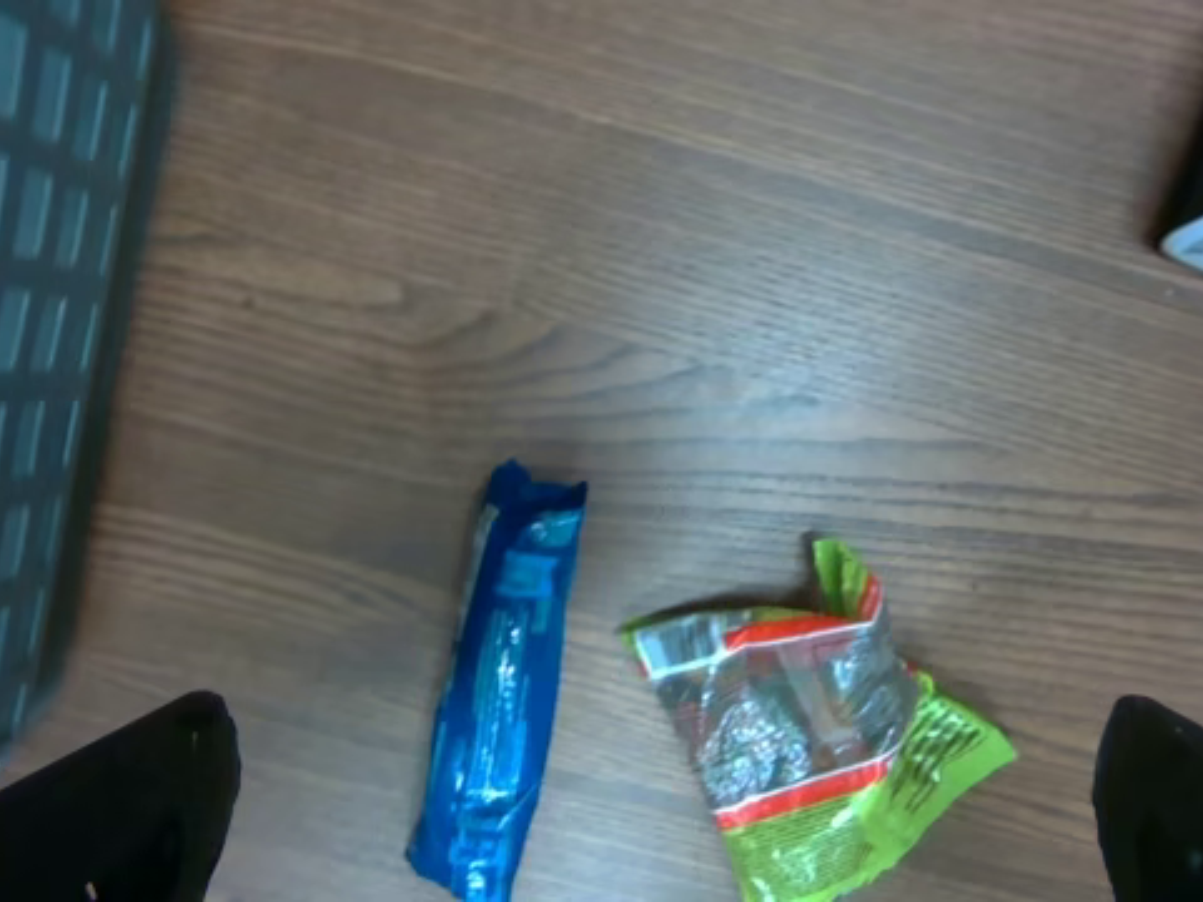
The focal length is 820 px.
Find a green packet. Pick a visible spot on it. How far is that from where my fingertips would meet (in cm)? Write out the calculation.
Where the fingertips would meet: pixel (646, 740), depth ≈ 9.5 cm
Green packet: pixel (838, 752), depth ≈ 33.0 cm
Forward = object depth - fingertip depth = 33.0 - 9.5 = 23.5 cm
Right of the fingertips ≈ 7.6 cm
Down from the fingertips ≈ 8.9 cm
Straight-line distance = √(forward² + right² + down²) = √(23.5² + 7.6² + 8.9²) = 26.3 cm
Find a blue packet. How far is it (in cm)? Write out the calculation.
Pixel: (497, 702)
Edge pixels: (453, 673), (555, 695)
Span in the image = √((555 - 453)² + (695 - 673)²) = 104 px
Real span ≈ 4.3 cm
Distance = focal length · real span / span in the image = 820 · 4.3 / 104 = 33.9 cm
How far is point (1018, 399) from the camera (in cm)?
37.3
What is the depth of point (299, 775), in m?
0.360
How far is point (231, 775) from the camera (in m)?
0.094
